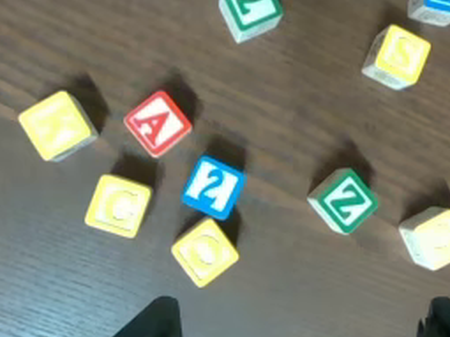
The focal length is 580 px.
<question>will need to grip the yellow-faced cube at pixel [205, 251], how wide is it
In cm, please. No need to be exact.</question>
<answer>3</answer>
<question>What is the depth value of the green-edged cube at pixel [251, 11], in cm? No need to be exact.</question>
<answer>35</answer>
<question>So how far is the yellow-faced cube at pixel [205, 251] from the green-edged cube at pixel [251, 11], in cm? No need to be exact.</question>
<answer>15</answer>
